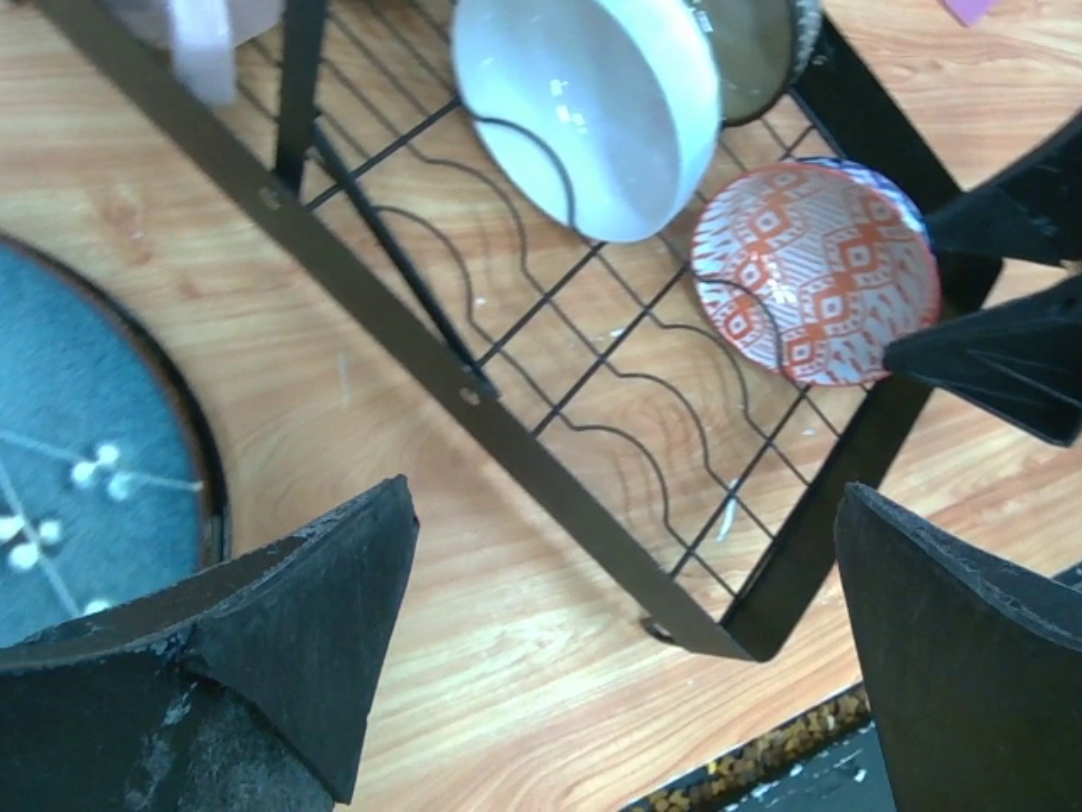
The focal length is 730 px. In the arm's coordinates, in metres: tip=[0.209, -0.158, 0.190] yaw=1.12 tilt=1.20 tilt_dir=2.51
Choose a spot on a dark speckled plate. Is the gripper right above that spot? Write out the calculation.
Dark speckled plate: pixel (63, 482)
Going straight down, the gripper lands at: (437, 554)
Offset right in the picture ~ -0.123 m
Offset up in the picture ~ 0.013 m
Picture right, in the arm's axes = (cos(yaw), sin(yaw)) = (cos(1.12), sin(1.12)) = (0.436, 0.900)
Picture up, in the arm's axes = (-sin(yaw), cos(yaw)) = (-0.900, 0.436)
Move = offset right * picture right + offset up * picture up = -0.123 * (0.436, 0.900) + 0.013 * (-0.900, 0.436) = (-0.065, -0.105) m
Goal = tip + move = (0.209, -0.158) + (-0.065, -0.105) = (0.144, -0.263) m
Length of the move = sqrt((-0.065)**2 + (-0.105)**2) = 0.123 m
Lined up (within 0.02 m)? 0.123 >= 0.02, so no
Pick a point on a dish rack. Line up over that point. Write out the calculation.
Dish rack: pixel (685, 457)
Going straight down, the gripper lands at: (437, 554)
Offset right in the picture ~ 0.121 m
Offset up in the picture ~ 0.054 m
Picture right, in the arm's axes = (cos(yaw), sin(yaw)) = (cos(1.12), sin(1.12)) = (0.436, 0.900)
Picture up, in the arm's axes = (-sin(yaw), cos(yaw)) = (-0.900, 0.436)
Move = offset right * picture right + offset up * picture up = 0.121 * (0.436, 0.900) + 0.054 * (-0.900, 0.436) = (0.004, 0.132) m
Goal = tip + move = (0.209, -0.158) + (0.004, 0.132) = (0.213, -0.026) m
Length of the move = sqrt(0.004**2 + 0.132**2) = 0.132 m
Lined up before moving (within 0.02 m)? 0.132 >= 0.02, so no
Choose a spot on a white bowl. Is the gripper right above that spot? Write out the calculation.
White bowl: pixel (585, 75)
Going straight down, the gripper lands at: (437, 554)
Offset right in the picture ~ 0.033 m
Offset up in the picture ~ 0.203 m
Picture right, in the arm's axes = (cos(yaw), sin(yaw)) = (cos(1.12), sin(1.12)) = (0.436, 0.900)
Picture up, in the arm's axes = (-sin(yaw), cos(yaw)) = (-0.900, 0.436)
Move = offset right * picture right + offset up * picture up = 0.033 * (0.436, 0.900) + 0.203 * (-0.900, 0.436) = (-0.168, 0.118) m
Goal = tip + move = (0.209, -0.158) + (-0.168, 0.118) = (0.041, -0.040) m
Length of the move = sqrt((-0.168)**2 + 0.118**2) = 0.205 m
Lined up (within 0.02 m)? 0.205 >= 0.02, so no
